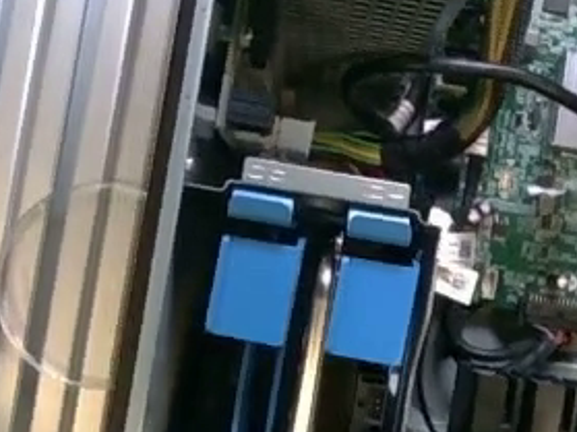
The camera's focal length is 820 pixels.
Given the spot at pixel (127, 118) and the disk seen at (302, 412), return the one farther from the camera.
The spot at pixel (127, 118)
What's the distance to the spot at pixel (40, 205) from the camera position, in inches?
15.1 inches
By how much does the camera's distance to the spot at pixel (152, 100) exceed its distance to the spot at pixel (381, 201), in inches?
6.6 inches
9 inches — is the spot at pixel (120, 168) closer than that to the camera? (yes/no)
No
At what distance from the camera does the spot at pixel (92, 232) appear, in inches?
15.0 inches
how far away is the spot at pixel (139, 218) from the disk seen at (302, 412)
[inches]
7.2 inches
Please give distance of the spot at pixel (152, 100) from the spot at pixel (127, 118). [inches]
0.6 inches
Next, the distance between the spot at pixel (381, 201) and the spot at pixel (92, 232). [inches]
8.0 inches
